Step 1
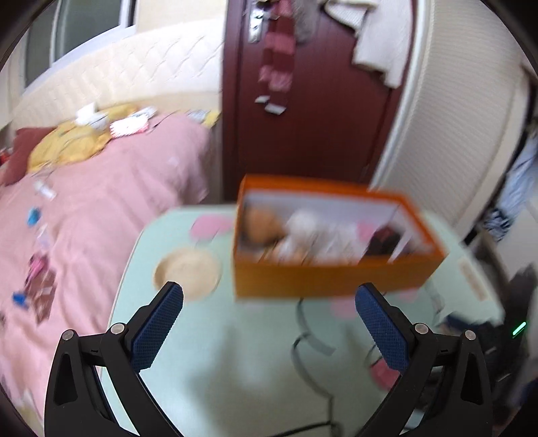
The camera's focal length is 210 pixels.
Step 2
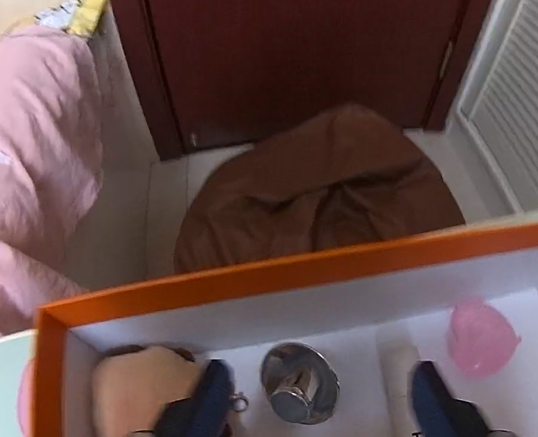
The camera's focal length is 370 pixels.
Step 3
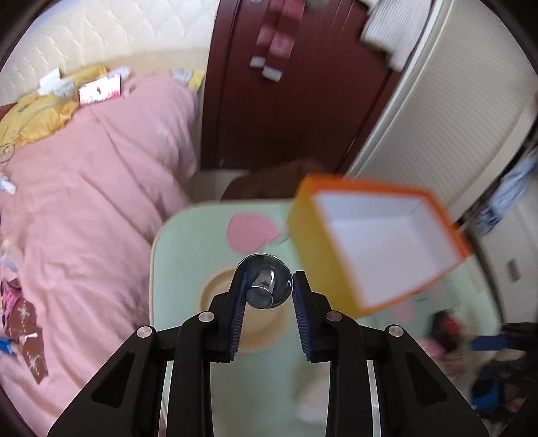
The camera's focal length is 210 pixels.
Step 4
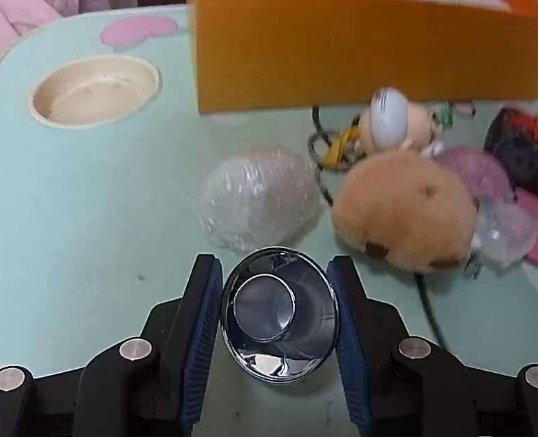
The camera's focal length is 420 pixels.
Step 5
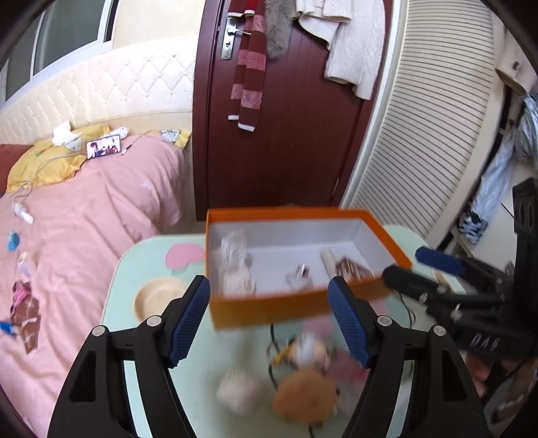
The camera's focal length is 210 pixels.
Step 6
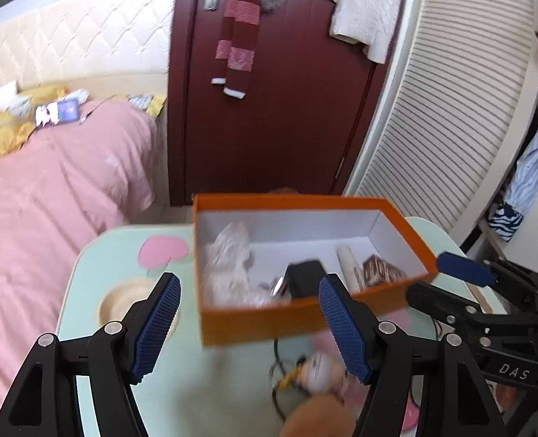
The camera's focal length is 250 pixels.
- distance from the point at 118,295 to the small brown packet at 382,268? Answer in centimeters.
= 27.7
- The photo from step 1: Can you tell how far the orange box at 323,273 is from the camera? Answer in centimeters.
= 16.9
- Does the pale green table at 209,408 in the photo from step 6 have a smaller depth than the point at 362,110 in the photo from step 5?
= yes
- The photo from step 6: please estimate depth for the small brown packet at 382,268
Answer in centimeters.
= 25.1
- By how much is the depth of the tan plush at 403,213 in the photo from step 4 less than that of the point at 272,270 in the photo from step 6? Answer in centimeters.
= 13.1
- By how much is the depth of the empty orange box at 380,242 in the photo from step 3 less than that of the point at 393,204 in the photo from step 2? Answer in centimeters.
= 32.4
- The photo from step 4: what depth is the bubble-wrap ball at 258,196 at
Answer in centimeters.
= 14.2
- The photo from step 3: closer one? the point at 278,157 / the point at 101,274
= point at 101,274
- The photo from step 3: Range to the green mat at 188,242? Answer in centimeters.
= 19.4
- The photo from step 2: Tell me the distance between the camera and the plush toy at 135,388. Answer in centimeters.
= 12.5
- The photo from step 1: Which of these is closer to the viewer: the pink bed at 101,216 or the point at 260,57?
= pink bed at 101,216
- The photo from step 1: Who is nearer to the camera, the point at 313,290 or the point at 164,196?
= point at 313,290
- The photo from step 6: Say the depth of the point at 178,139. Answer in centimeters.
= 86.0
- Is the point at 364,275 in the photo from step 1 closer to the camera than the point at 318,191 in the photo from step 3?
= yes
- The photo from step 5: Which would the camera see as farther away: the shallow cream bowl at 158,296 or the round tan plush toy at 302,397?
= shallow cream bowl
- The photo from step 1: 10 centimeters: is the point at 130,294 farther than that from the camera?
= yes
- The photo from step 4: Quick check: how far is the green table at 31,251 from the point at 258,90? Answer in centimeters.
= 13.3
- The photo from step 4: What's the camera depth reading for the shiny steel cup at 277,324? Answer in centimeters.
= 10.7
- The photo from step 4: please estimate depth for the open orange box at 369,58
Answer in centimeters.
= 20.2
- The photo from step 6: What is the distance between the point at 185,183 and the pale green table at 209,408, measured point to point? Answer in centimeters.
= 96.2
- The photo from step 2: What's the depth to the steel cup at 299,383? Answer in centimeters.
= 11.9
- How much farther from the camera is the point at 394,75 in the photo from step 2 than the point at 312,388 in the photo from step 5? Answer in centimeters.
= 71.0
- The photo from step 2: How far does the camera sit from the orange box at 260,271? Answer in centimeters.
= 11.8
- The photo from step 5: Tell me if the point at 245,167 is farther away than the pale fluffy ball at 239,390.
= yes
